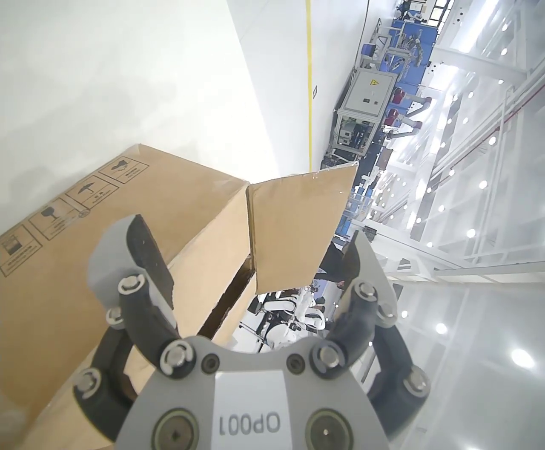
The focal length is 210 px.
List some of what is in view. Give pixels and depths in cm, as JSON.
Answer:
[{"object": "white label", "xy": [248, 410], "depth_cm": 5.2}]

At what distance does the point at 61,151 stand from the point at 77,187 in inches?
1.41

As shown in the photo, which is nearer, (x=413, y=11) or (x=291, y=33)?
(x=291, y=33)

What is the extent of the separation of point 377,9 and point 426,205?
5.62 metres

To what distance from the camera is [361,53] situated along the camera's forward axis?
3.95 meters

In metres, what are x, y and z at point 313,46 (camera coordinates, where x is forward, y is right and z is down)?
(2.025, 0.569, -1.817)

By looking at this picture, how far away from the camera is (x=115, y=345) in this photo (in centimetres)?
7.2

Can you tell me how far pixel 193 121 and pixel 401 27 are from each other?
6793mm

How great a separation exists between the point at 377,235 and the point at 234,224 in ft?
25.27

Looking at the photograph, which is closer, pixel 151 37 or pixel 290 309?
pixel 151 37

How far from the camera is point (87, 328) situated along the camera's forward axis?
0.375 ft

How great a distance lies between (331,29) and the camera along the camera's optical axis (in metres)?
2.23

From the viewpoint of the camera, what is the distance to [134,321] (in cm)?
6.9

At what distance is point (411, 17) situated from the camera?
428.9 centimetres

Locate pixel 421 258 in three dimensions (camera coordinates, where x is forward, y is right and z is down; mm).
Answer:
(5951, 4908, 1115)

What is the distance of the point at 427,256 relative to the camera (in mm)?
5812

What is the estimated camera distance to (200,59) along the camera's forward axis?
27.7 cm

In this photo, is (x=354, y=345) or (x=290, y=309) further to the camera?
(x=290, y=309)
